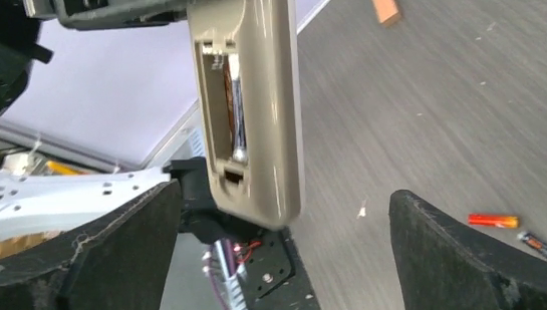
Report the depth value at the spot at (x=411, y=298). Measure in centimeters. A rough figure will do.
12cm
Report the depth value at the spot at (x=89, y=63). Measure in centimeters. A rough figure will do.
71cm
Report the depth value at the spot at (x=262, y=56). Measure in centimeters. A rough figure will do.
15cm
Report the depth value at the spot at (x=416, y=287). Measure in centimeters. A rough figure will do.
12cm
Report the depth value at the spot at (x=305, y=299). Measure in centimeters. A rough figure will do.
51cm
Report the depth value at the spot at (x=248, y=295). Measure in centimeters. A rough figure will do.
57cm
